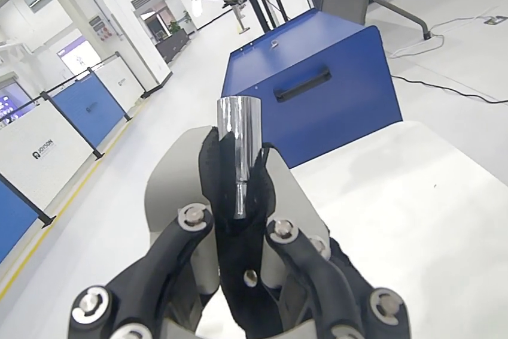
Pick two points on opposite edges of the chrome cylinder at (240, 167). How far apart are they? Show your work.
Actual size ≈ 5.2 cm
Endpoints: (238, 95), (242, 219)
Size in the image = √((242 − 238)² + (219 − 95)²) = 124 px
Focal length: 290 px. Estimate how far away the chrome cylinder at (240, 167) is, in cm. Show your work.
Distance from the camera = focal length × actual size / size in the image = 290 × 5.2 / 124 = 12.2 cm
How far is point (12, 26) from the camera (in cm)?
614.0
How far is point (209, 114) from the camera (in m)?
3.360
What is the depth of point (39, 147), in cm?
344.4
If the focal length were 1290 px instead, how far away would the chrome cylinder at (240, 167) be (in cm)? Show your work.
Distance from the camera = focal length × actual size / size in the image = 1290 × 5.2 / 124 = 54.1 cm
